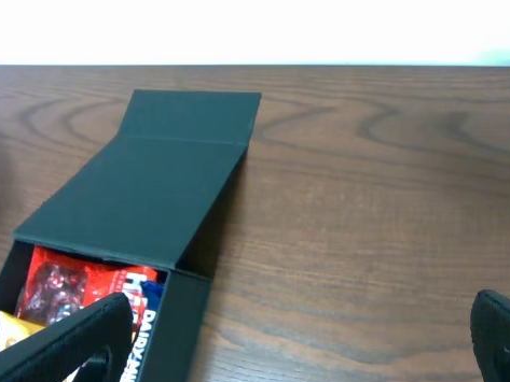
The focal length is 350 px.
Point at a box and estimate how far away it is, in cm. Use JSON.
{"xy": [128, 215], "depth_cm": 36.4}
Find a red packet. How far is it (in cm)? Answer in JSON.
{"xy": [68, 281], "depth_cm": 35.8}
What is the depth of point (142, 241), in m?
0.34
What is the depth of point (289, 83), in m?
0.46
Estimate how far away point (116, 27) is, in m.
0.49
